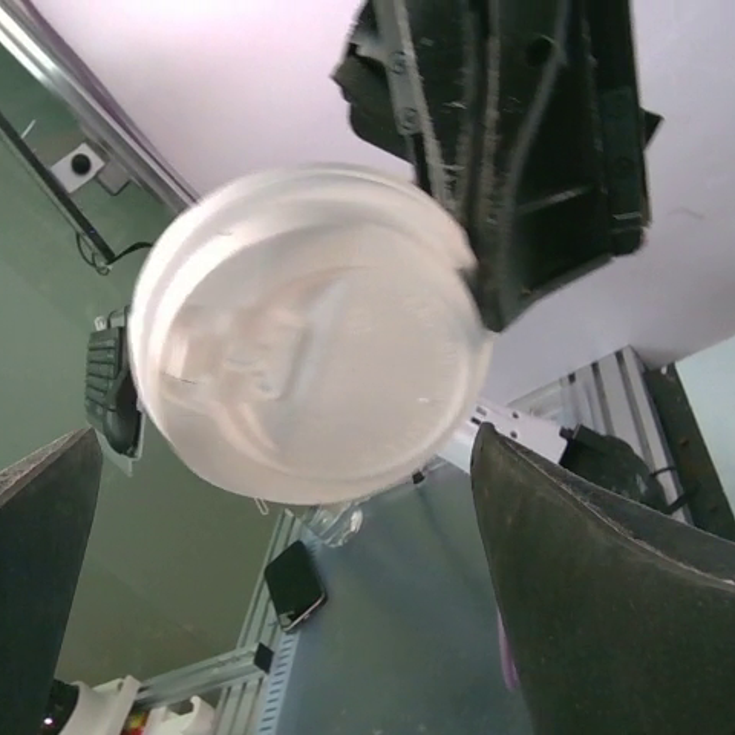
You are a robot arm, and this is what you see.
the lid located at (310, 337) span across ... 80 mm
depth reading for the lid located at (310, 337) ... 149 mm
